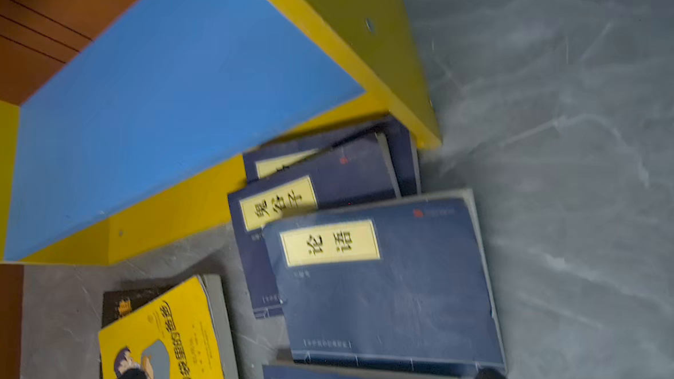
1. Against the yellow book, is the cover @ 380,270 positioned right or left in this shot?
right
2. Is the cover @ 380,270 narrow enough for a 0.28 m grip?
yes
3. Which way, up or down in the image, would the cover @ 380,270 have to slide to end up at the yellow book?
down
